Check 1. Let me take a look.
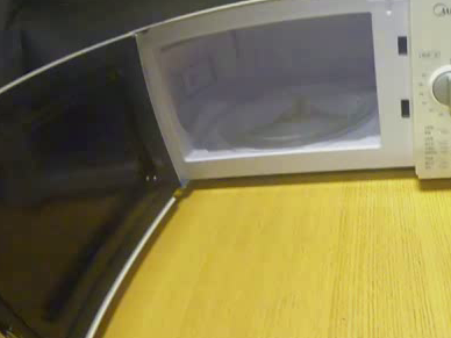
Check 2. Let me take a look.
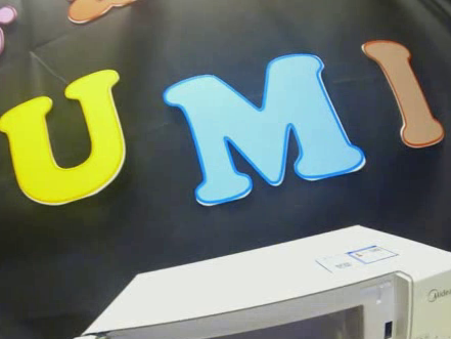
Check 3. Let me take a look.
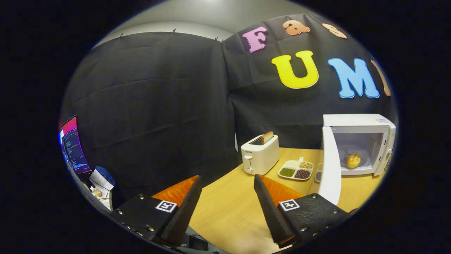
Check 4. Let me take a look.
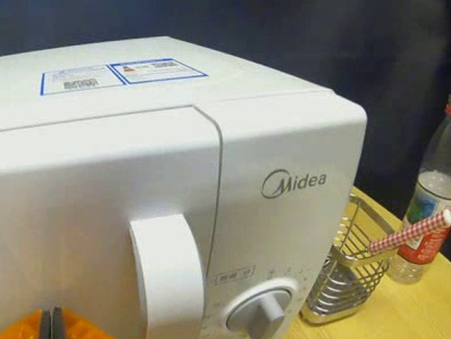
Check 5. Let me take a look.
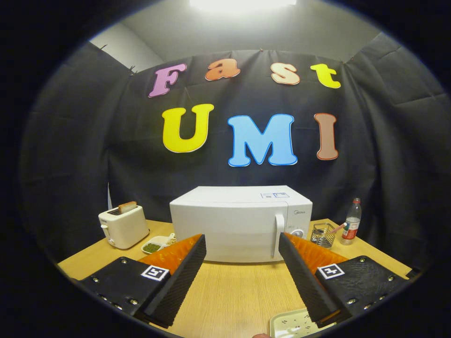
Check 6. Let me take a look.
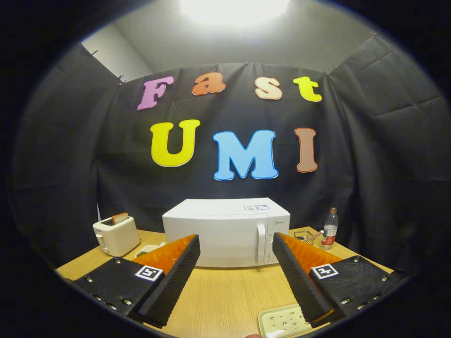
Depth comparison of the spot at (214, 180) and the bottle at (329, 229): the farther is the spot at (214, 180).
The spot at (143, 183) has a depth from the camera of 33.4 in.
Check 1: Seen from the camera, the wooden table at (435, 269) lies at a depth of 10.6 in.
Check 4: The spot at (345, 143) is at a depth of 5.9 in.
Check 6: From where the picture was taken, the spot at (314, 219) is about 30.4 in away.
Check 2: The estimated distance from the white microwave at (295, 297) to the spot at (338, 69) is 24.2 in.
